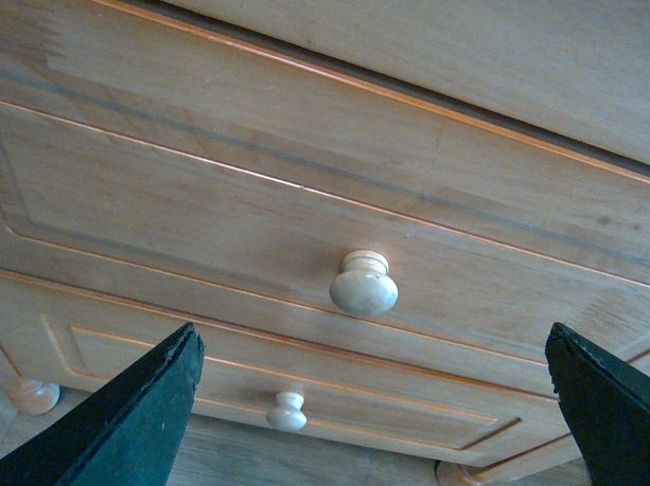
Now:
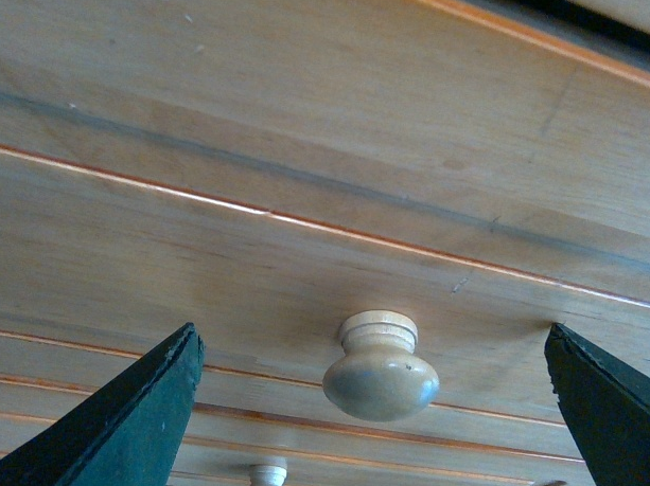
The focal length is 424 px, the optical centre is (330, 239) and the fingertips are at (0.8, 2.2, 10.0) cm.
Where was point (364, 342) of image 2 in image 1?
[354, 266]
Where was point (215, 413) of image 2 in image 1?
[256, 335]
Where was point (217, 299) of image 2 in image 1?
[269, 240]
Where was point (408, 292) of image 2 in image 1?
[381, 238]
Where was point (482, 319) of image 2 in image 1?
[427, 258]
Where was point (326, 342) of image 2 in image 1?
[333, 273]
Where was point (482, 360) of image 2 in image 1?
[432, 290]
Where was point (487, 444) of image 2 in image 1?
[449, 372]
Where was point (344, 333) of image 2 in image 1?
[343, 264]
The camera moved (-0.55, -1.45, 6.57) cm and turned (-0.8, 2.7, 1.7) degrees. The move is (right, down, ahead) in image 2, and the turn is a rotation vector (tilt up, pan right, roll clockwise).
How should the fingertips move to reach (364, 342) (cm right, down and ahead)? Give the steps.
Same point in image 1: (354, 266)
Lens distortion: small
Without the rotation = (354, 266) rotated by (0.8, -2.7, -1.7) degrees = (335, 260)
Parallax in y = 260 - 342 = -82 px
Pixels from centre = 260 - 239 = 21 px
Depth = (focal length × move down - pixels from centre × move ahead) / parallax = (424 × (-1.45) - 21 × 6.57) / (-82) = (-614.8 - 137.97) / (-82) = -752.77 / (-82) = 9.2 cm
Right of the camera = (x - centre x) × depth / focal length = (364 - 330) × 9.2 / 424 = 0.7 cm
Down from the camera = (y - centre y) × depth / focal length = (342 - 239) × 9.2 / 424 = 2.2 cm
From the fingertips = (right, down, depth) - fingertips = (0.7, 2.2, 9.2) - (0.8, 2.2, 10.0) = (-0.1, 0.0, -0.8) cm
Between the fingers? yes
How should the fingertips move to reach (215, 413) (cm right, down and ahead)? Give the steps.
Same point in image 1: (256, 335)
Lens distortion: small
Without the rotation = (256, 335) rotated by (0.8, -2.7, -1.7) degrees = (238, 332)
Parallax in y = 332 - 413 = -81 px
Pixels from centre = 332 - 239 = 93 px
Depth = (focal length × move down - pixels from centre × move ahead) / parallax = (424 × (-1.45) - 93 × 6.57) / (-81) = (-614.8 - 611.01) / (-81) = -1225.81 / (-81) = 15.1 cm
Right of the camera = (x - centre x) × depth / focal length = (215 - 330) × 15.1 / 424 = -4.1 cm
Down from the camera = (y - centre y) × depth / focal length = (413 - 239) × 15.1 / 424 = 6.2 cm
From the fingertips = (right, down, depth) - fingertips = (-4.1, 6.2, 15.1) - (0.8, 2.2, 10.0) = (-4.9, 4.0, 5.1) cm
Between the fingers? no
